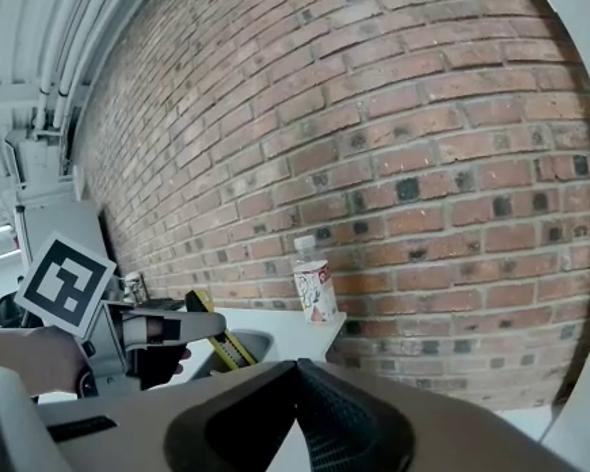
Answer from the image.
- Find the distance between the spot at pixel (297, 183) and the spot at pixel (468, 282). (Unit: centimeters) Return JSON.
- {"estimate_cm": 41.0}
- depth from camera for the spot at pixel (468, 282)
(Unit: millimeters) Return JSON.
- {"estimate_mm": 320}
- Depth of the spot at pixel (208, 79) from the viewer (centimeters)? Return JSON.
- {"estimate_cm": 52.3}
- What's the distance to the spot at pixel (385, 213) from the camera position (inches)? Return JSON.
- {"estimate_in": 15.0}
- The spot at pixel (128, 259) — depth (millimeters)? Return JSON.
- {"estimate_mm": 1061}
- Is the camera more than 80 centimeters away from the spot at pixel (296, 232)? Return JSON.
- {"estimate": false}
